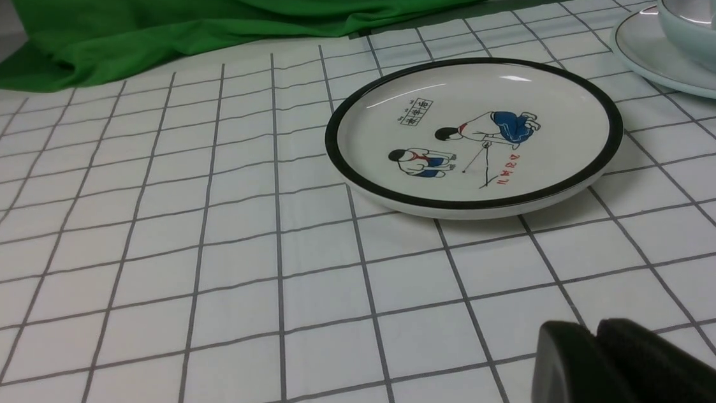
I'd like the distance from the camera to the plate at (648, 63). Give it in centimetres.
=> 43.8
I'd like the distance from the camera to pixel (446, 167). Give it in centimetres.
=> 37.8
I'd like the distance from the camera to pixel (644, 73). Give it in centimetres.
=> 41.7
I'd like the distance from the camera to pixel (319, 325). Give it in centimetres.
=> 29.4
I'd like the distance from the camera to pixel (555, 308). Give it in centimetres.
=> 28.1
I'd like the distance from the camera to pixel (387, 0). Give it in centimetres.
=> 59.1
